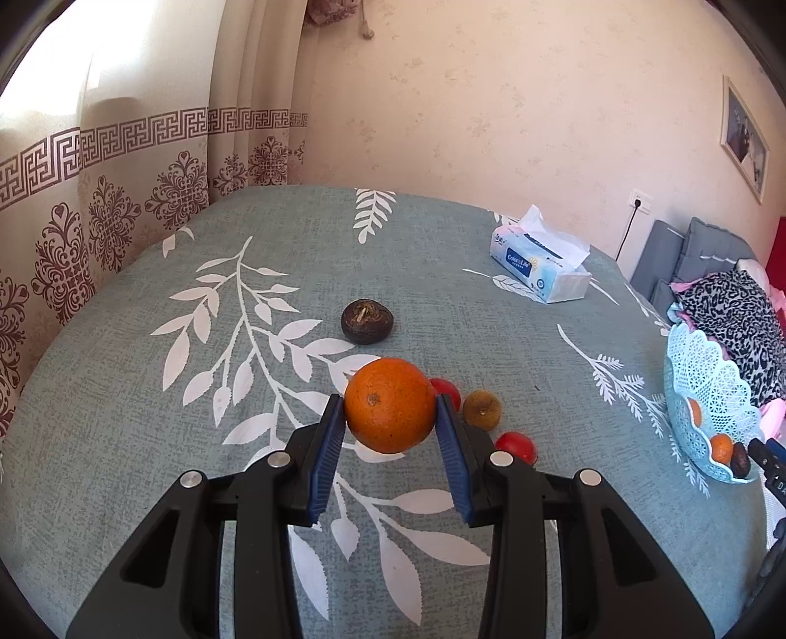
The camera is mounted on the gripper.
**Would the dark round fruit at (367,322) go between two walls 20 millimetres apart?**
No.

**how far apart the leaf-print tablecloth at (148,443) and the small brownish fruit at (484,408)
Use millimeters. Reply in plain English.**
I'd say 210 millimetres.

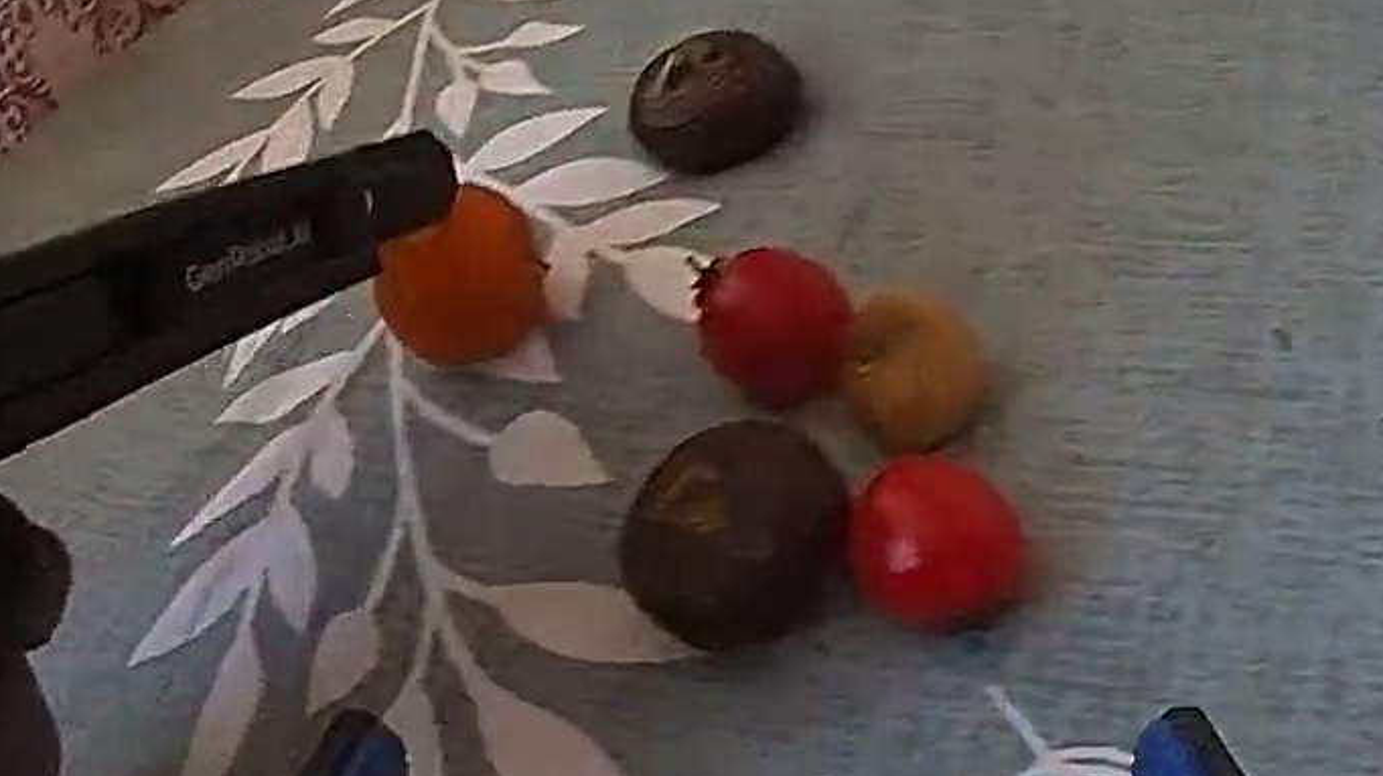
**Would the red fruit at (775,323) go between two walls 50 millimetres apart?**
Yes.

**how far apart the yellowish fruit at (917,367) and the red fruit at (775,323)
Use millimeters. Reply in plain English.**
I'd say 31 millimetres.

